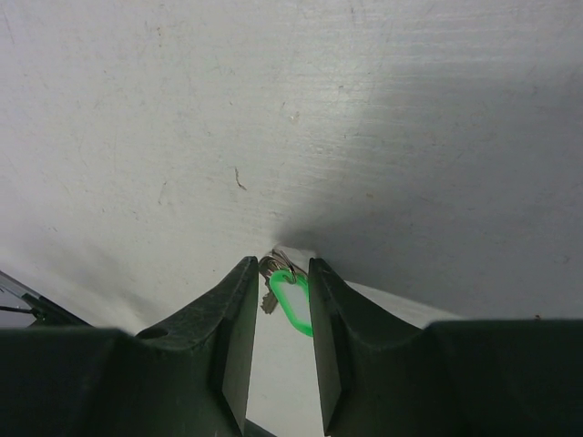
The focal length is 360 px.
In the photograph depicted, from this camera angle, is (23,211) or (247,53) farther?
(23,211)

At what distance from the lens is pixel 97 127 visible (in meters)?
0.175

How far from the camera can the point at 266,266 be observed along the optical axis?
0.168 m

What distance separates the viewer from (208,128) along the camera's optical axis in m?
0.135

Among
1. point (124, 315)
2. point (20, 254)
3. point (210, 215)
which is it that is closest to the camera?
point (210, 215)

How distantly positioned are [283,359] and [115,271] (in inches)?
6.58

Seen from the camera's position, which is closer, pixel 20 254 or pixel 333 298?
pixel 333 298

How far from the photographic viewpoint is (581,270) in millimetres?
93

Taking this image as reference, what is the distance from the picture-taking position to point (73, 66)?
0.155 m

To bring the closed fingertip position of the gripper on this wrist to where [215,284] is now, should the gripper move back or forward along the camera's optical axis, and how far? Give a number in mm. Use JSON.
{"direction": "forward", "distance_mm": 66}

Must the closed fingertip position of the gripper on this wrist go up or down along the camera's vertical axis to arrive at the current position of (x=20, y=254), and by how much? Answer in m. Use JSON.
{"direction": "down", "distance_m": 0.032}

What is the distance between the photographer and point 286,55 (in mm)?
100

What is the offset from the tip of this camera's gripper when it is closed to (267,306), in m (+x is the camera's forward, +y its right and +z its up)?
(0.045, -0.009, -0.030)

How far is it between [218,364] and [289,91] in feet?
0.254

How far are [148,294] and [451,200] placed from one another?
26.2 cm

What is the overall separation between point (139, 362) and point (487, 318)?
0.118 m

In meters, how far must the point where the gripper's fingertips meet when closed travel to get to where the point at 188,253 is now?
0.081

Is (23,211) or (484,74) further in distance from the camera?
(23,211)

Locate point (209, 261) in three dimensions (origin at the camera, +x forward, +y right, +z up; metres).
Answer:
(0.200, -0.045, -0.025)

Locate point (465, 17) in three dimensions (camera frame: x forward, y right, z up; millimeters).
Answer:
(73, 37, 41)

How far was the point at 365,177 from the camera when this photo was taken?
0.111 metres

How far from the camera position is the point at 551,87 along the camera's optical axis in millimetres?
73

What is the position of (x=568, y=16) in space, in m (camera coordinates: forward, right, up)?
(0.066, 0.052, 0.037)

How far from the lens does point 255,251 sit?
170 mm

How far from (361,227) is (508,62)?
6.6 cm

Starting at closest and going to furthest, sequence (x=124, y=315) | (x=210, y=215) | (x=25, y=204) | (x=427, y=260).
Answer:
(x=427, y=260) → (x=210, y=215) → (x=25, y=204) → (x=124, y=315)

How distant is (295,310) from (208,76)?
11.4cm
